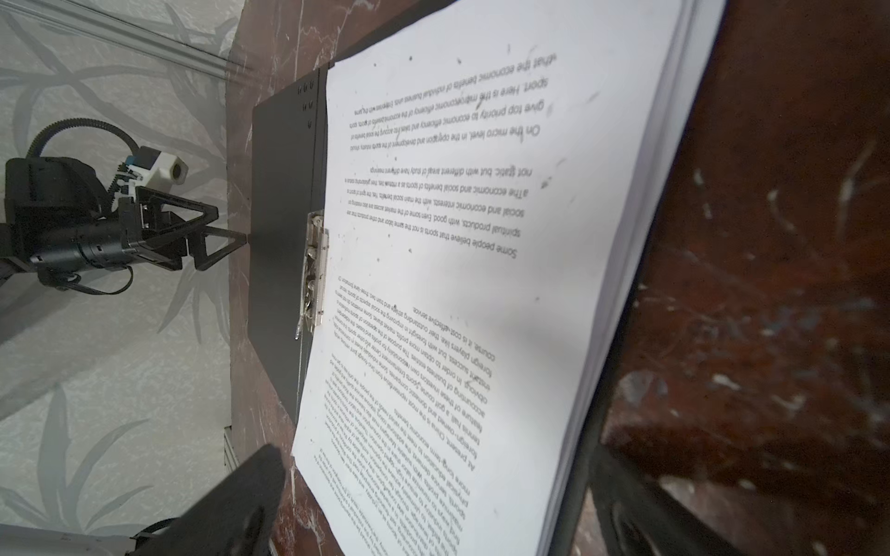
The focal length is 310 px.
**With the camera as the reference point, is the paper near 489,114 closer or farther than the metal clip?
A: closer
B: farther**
A

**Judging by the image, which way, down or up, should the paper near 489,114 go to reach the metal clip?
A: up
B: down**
B

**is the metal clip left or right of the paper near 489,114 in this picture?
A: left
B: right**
A

